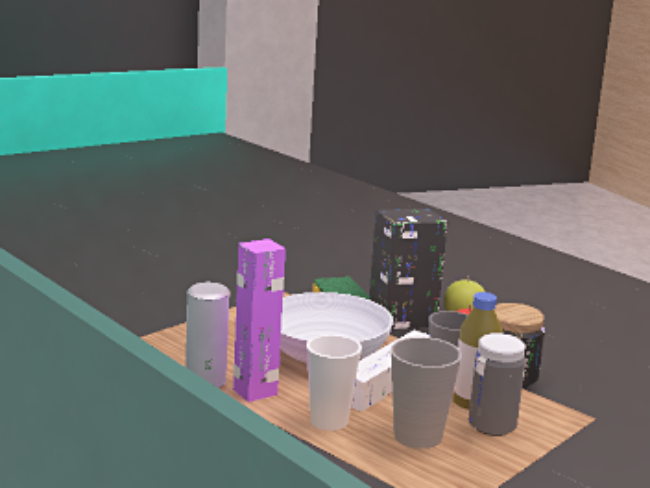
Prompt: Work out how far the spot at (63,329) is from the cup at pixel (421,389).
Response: 44 cm

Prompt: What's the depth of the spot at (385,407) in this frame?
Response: 129 cm

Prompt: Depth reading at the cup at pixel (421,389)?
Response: 116 cm

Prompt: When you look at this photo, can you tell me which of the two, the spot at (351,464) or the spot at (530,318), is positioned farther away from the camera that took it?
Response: the spot at (530,318)

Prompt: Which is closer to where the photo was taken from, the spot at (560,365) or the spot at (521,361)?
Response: the spot at (521,361)

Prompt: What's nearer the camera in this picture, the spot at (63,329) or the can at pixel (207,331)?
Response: the spot at (63,329)

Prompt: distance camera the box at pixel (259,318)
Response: 126 cm

